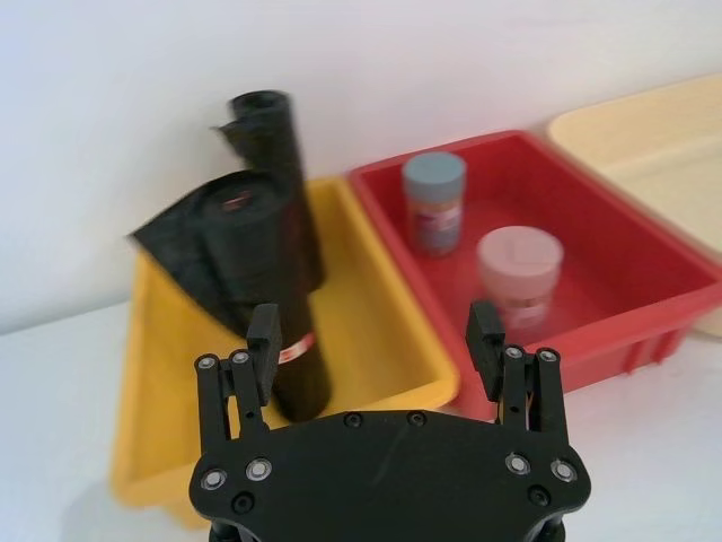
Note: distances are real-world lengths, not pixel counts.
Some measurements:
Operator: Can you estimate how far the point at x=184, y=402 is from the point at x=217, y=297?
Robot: approx. 13.4 cm
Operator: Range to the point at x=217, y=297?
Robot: approx. 22.7 cm
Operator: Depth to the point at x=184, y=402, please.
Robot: approx. 31.9 cm
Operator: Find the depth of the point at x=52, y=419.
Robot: approx. 33.3 cm
